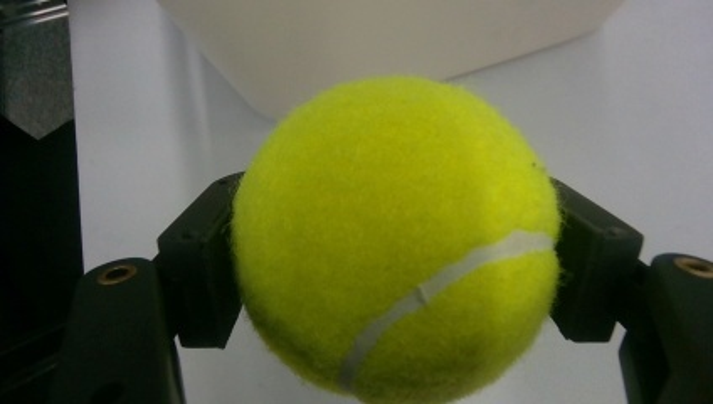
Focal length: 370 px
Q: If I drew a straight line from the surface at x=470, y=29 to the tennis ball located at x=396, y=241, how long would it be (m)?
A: about 0.164 m
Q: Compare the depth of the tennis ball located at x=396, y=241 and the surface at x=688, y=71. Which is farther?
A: the surface at x=688, y=71
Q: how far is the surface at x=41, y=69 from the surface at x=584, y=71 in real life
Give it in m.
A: about 1.433 m
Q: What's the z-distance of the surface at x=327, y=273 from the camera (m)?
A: about 0.060 m
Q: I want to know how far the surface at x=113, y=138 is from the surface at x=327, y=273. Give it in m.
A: about 0.264 m
